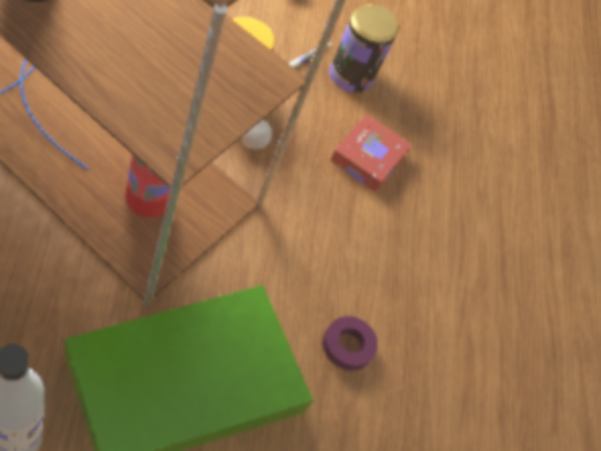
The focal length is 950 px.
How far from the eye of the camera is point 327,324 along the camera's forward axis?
120.6 cm

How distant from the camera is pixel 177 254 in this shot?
1.194 metres

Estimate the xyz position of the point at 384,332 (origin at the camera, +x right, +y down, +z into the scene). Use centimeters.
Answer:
(9.9, 13.0, 122.0)

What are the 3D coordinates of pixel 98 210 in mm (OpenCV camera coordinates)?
(-257, -18, 1197)

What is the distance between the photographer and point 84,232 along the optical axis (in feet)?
3.859

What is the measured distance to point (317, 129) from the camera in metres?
1.351

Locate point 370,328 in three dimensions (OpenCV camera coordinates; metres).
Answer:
(0.080, 0.123, 1.196)

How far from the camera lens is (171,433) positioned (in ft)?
3.428

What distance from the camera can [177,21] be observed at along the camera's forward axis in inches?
40.85

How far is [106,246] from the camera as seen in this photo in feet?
3.853

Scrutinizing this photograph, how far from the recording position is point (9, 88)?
125.0cm

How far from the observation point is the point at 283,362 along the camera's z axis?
1.119m
